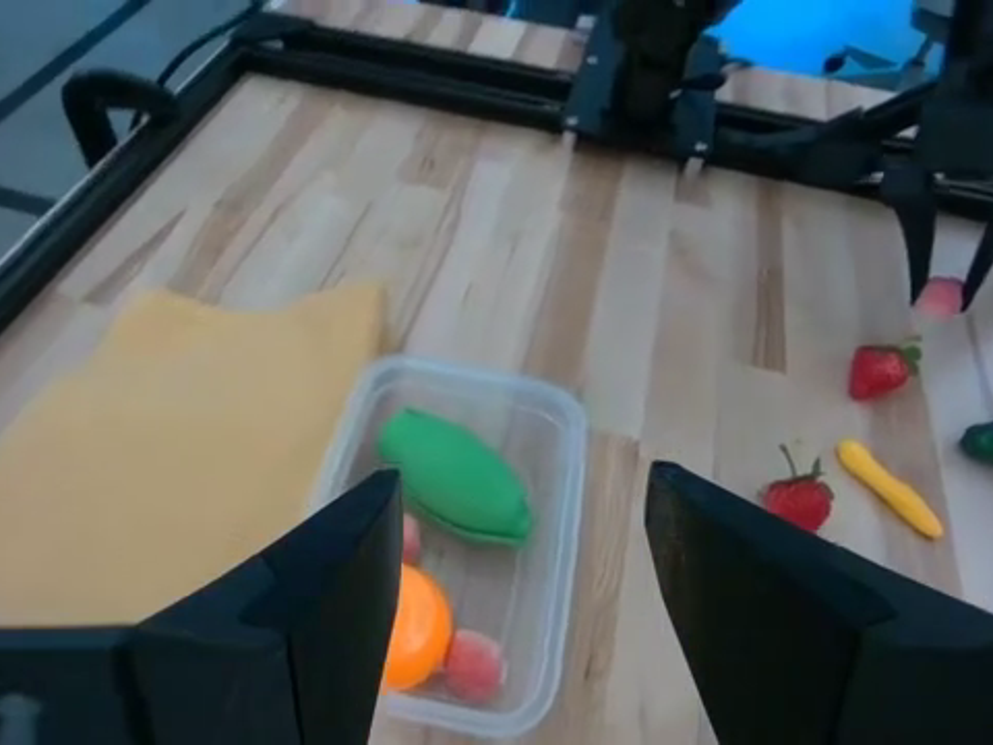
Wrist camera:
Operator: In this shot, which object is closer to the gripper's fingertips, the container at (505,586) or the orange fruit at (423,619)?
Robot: the orange fruit
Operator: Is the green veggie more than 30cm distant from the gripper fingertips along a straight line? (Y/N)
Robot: N
